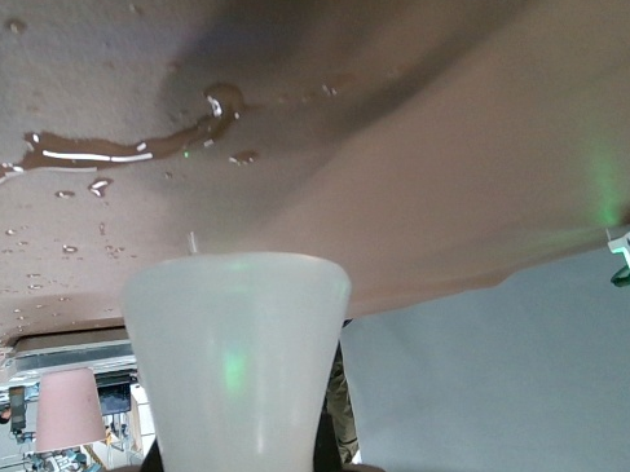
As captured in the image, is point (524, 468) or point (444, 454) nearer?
point (524, 468)

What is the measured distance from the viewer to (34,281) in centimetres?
29.1

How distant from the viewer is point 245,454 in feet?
0.374

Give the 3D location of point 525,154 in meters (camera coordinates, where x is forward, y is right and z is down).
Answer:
(0.225, 0.091, -0.035)

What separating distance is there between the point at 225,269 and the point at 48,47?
6.0 cm

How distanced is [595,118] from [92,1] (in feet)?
0.594

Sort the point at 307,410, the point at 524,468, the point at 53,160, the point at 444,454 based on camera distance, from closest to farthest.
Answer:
the point at 307,410, the point at 53,160, the point at 524,468, the point at 444,454

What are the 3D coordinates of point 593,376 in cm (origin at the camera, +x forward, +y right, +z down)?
(130.5, 70.9, 36.1)

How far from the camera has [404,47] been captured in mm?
125

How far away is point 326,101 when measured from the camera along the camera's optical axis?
14.4cm

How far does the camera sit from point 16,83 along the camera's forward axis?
107mm

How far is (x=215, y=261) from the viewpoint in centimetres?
11.7

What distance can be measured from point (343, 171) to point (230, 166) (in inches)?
1.91

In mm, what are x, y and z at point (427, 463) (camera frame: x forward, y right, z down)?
(1773, 399, 811)

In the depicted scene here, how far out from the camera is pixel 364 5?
0.351ft

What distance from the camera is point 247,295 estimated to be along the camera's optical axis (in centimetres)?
11.8

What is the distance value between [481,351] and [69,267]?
1505mm

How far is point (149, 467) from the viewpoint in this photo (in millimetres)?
121

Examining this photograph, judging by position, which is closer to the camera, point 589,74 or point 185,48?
point 185,48

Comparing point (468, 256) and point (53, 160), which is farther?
point (468, 256)

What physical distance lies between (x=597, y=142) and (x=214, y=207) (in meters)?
0.170

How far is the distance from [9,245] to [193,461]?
0.510 feet

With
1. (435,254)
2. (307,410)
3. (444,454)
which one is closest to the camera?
(307,410)
